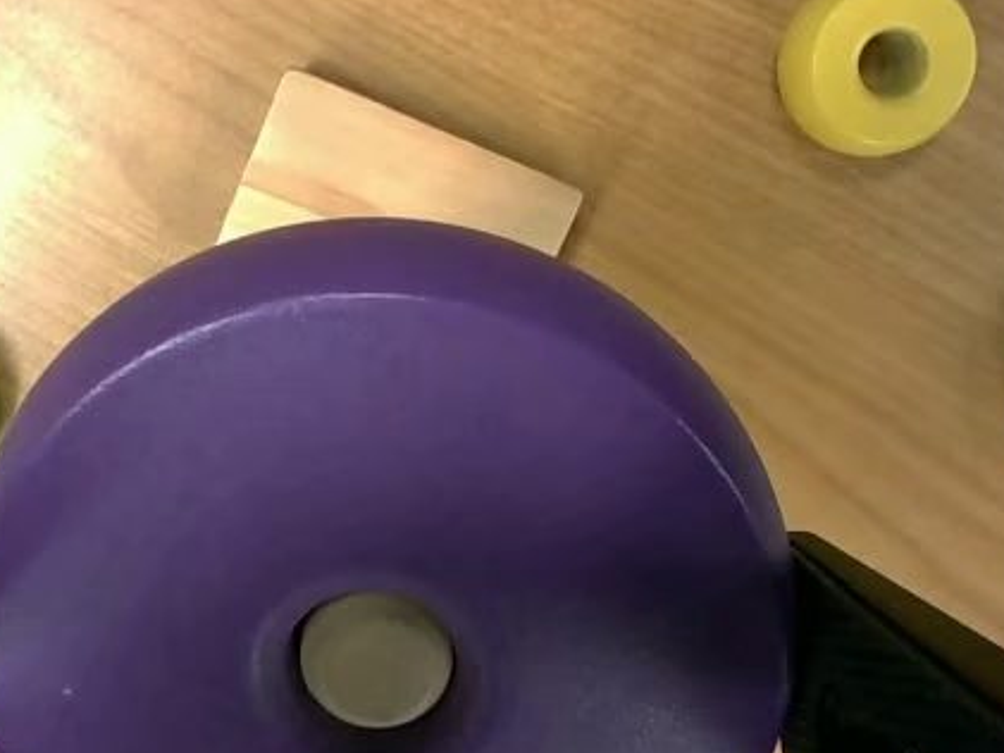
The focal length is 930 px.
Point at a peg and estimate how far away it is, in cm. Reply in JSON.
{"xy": [380, 661], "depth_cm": 7.8}
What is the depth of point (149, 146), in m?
0.260
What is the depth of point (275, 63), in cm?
25.6
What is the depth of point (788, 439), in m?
0.274
